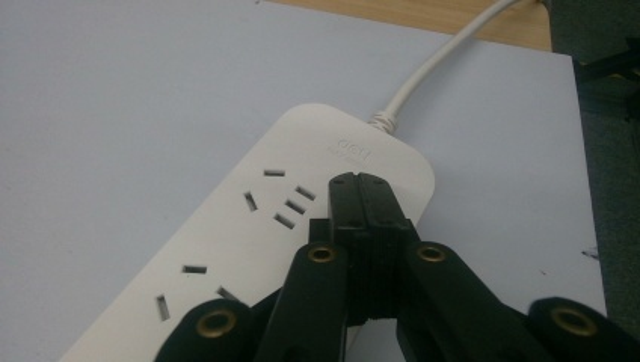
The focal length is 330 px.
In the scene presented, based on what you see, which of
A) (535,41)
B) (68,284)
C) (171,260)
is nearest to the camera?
(171,260)

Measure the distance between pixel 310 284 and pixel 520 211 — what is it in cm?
12.9

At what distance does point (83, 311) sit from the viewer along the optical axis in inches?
5.00

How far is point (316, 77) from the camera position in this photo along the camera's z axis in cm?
19.0

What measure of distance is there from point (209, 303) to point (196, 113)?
0.136 metres

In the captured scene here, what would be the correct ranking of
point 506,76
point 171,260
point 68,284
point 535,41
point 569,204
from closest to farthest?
point 171,260 < point 68,284 < point 569,204 < point 506,76 < point 535,41

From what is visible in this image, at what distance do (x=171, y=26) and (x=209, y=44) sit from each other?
3.2 centimetres

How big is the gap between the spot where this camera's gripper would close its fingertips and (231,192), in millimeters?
41

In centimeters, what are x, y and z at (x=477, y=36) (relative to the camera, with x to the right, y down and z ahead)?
(11.4, -10.4, 23.5)

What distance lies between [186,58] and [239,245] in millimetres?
139

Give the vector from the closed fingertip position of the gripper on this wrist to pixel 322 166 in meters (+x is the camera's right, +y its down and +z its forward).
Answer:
(-0.008, -0.012, 0.012)

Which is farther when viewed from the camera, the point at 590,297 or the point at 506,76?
the point at 506,76

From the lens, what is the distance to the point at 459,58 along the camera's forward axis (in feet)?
0.659

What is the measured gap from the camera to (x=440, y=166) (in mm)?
162

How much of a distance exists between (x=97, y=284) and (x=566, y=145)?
0.753 feet

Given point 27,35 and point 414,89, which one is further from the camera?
point 27,35

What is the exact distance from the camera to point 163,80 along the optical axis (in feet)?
0.611

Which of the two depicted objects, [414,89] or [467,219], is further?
[414,89]

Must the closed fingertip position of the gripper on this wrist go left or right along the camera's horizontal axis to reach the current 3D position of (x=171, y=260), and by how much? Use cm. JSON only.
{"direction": "left", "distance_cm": 5.7}

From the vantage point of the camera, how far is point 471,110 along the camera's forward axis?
0.180 metres

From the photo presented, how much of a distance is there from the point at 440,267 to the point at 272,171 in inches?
2.94

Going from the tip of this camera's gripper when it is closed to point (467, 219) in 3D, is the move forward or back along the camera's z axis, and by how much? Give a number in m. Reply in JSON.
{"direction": "forward", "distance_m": 0.036}

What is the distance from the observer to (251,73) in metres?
0.191

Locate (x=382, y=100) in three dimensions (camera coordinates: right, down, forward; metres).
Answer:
(0.035, -0.045, 0.183)

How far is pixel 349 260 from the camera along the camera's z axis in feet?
0.247

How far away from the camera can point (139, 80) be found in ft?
0.610

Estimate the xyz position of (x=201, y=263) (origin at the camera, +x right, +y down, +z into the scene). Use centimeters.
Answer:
(-3.8, 2.7, 10.6)
